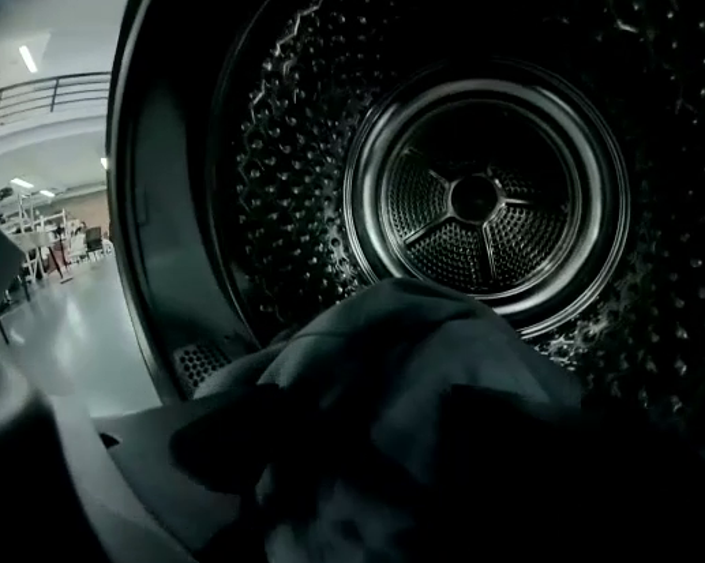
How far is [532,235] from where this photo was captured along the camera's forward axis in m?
0.305

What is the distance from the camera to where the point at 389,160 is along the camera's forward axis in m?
0.434

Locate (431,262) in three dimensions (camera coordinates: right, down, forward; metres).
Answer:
(0.180, -0.044, 0.447)

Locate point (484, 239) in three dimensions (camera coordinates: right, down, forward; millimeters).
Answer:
(265, -86, 363)

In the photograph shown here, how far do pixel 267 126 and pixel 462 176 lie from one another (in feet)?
1.206

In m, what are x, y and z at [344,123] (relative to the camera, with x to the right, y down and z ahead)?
(-0.020, -0.337, 0.376)

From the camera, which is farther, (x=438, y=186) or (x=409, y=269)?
(x=409, y=269)

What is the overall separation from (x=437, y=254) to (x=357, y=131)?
0.327m

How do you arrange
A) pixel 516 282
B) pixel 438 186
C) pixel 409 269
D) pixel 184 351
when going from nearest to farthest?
pixel 184 351 < pixel 516 282 < pixel 438 186 < pixel 409 269

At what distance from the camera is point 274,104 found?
0.256 m

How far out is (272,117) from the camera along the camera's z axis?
26.9 centimetres

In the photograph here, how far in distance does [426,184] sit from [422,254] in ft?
0.511

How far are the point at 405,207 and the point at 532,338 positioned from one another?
15.16 inches

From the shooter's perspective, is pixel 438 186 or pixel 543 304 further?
pixel 438 186

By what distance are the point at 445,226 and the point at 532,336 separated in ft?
0.934

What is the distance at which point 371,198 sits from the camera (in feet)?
1.546

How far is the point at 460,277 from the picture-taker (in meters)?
0.413

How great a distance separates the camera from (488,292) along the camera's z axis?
37.9 cm

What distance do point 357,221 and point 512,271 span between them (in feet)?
1.179

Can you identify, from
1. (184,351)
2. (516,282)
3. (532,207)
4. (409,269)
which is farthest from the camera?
(409,269)

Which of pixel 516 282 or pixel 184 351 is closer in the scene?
pixel 184 351

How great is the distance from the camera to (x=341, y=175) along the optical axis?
448 millimetres

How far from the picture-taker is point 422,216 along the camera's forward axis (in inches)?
16.95
